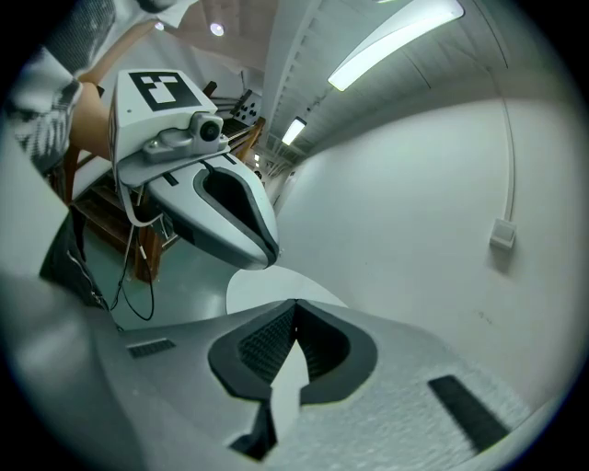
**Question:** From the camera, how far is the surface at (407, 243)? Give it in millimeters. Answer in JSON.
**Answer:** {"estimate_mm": 568}

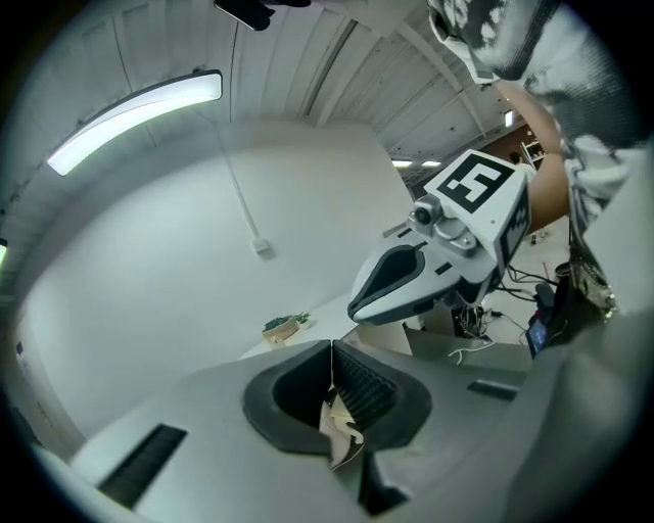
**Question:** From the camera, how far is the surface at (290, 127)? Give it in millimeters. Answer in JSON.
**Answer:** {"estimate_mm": 1286}

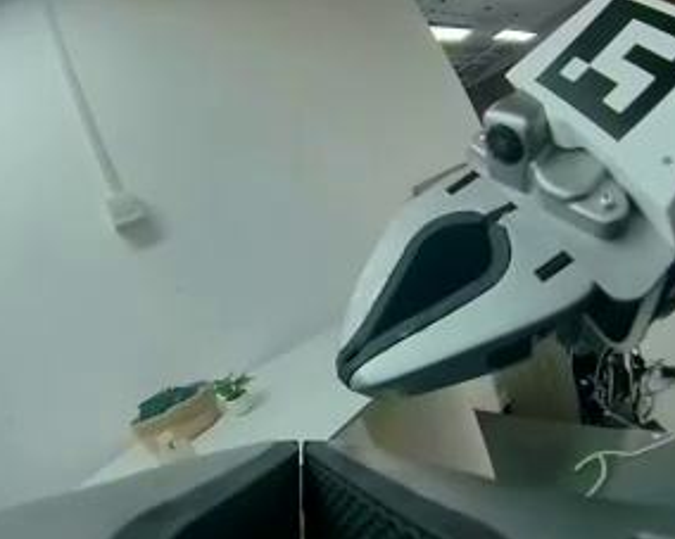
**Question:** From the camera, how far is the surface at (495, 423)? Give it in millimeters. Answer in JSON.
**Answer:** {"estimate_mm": 1481}

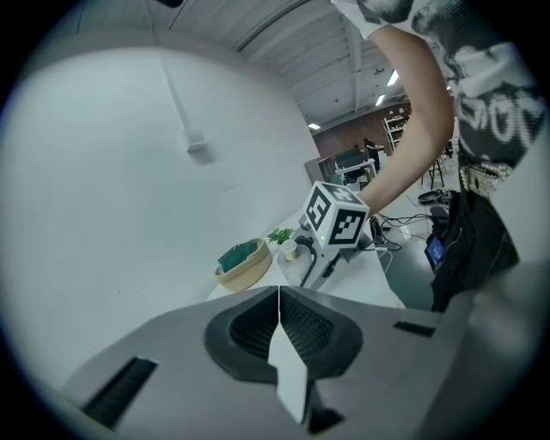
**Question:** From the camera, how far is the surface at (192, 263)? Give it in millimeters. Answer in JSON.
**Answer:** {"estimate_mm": 440}

